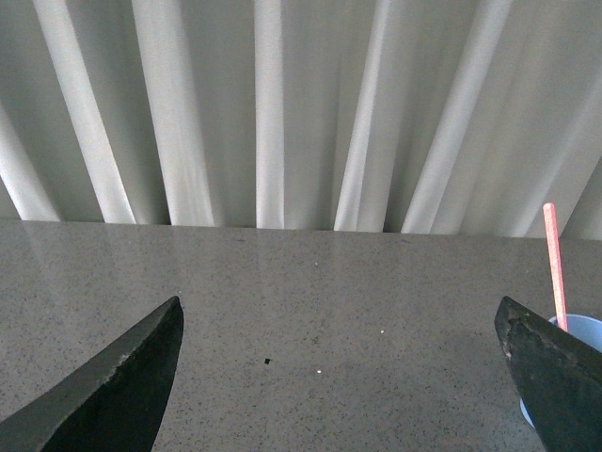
[request] What vertical jog, in the gripper's frame, puts the fingertips in line with the cup located at 586,329 (meters)? No need to be exact. Answer in JSON. Count down as positive.
[reply] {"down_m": 0.18}
[request] how much further forward from the fingertips to the cup located at 586,329
(Unit: meters) No need to be exact. Answer in JSON.
[reply] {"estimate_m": 0.17}
[request] In order to align with the cup located at 586,329, should the arm translate left or right? Answer in JSON.
[reply] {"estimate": "right"}
